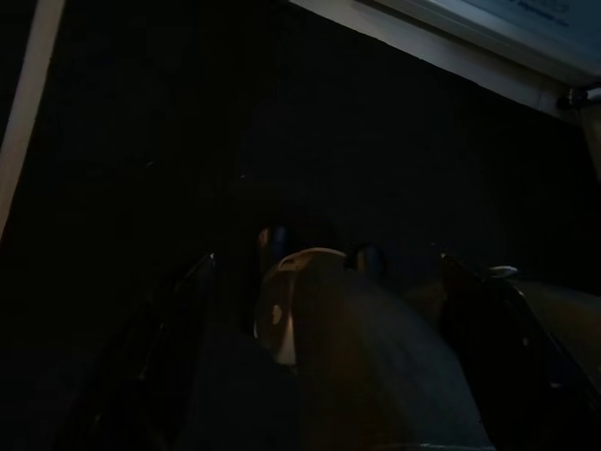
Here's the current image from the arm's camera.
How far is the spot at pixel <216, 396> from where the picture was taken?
roughly 586 mm

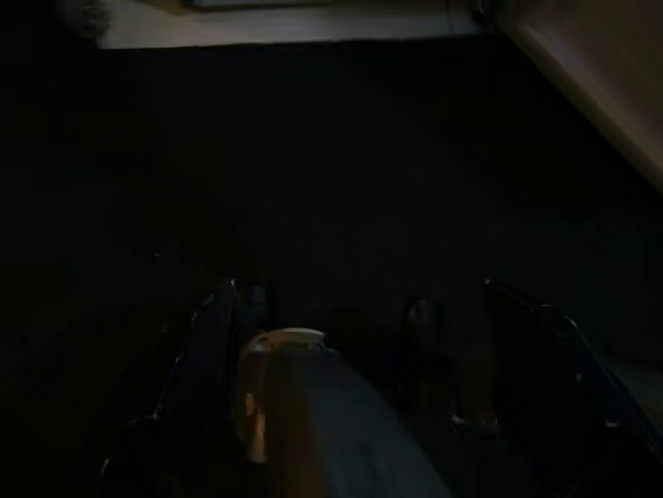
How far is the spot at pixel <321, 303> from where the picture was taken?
roughly 633 mm

